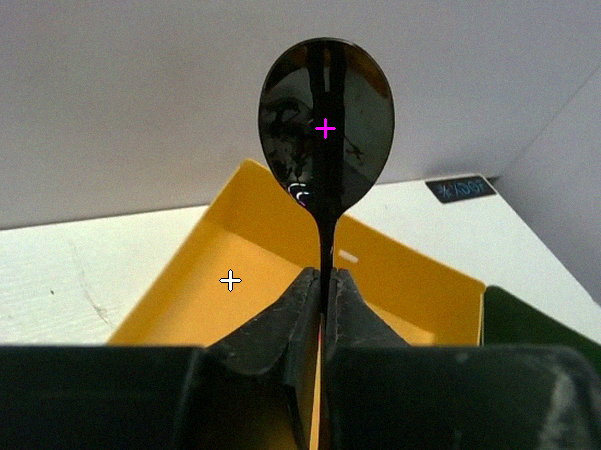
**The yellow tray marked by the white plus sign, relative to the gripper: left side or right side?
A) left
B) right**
A) left

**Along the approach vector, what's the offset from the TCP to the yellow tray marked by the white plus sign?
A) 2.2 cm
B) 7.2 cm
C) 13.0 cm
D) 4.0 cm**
B) 7.2 cm

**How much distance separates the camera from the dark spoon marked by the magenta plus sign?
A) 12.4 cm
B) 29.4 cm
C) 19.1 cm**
A) 12.4 cm

